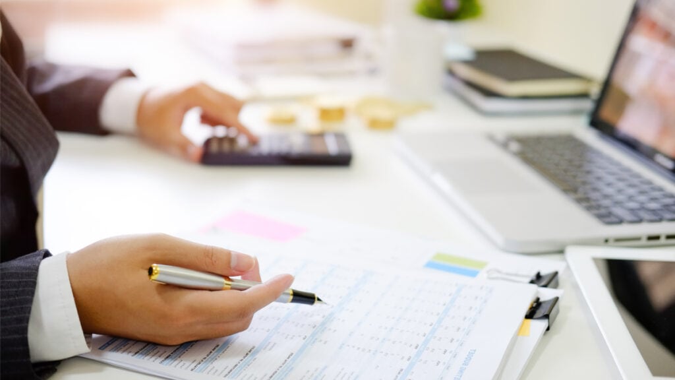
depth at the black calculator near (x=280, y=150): 106 cm
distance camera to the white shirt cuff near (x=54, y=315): 73 cm
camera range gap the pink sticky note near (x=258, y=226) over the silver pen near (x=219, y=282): 15 cm
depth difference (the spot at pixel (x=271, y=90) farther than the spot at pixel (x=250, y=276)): 53 cm
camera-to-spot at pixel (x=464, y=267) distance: 85 cm
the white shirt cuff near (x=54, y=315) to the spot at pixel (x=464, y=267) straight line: 34 cm
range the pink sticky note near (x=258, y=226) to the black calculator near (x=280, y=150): 17 cm
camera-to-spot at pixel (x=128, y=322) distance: 74 cm
